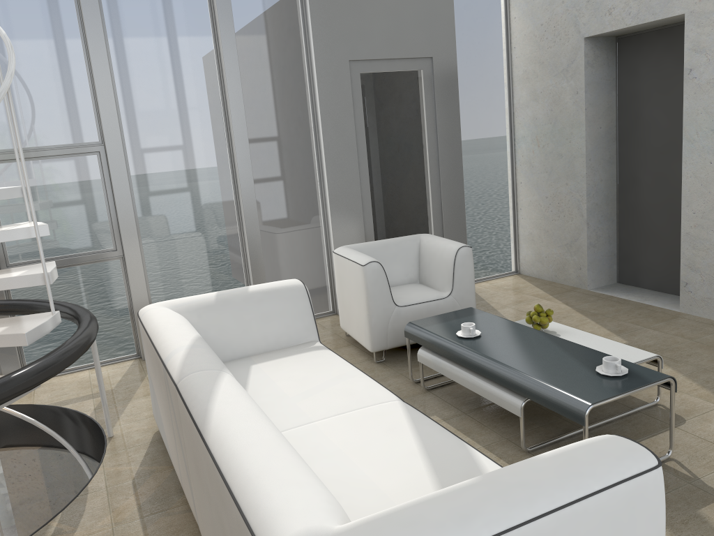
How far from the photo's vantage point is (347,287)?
14.3 ft

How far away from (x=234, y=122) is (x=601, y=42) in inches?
120

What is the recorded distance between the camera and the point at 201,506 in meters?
2.14

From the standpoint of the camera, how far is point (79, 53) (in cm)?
427

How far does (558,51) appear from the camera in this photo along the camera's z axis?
17.2 ft

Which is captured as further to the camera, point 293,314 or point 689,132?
point 689,132

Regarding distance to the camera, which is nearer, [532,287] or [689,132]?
[689,132]

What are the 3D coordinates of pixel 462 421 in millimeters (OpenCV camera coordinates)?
(550, 801, 3222)

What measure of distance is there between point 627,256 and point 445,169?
1760 mm

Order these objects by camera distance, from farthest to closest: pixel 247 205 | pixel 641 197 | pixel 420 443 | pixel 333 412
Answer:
pixel 641 197 → pixel 247 205 → pixel 333 412 → pixel 420 443

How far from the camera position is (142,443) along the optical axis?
3.32m

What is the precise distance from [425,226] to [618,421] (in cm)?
285

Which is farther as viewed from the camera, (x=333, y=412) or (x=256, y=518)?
(x=333, y=412)

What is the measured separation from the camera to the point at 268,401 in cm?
275

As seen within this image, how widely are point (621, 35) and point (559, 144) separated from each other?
0.98 m

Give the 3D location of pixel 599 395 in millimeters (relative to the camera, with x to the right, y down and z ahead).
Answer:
(983, 515, 2501)

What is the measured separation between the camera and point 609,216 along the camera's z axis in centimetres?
540

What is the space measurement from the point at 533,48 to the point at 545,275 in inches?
81.4

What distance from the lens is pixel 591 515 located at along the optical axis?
1378mm

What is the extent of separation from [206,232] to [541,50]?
3282mm

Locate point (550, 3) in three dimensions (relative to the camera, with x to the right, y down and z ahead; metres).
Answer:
(1.64, -2.23, 5.23)

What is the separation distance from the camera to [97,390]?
414 cm

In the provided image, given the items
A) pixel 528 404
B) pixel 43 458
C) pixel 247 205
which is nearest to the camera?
pixel 528 404
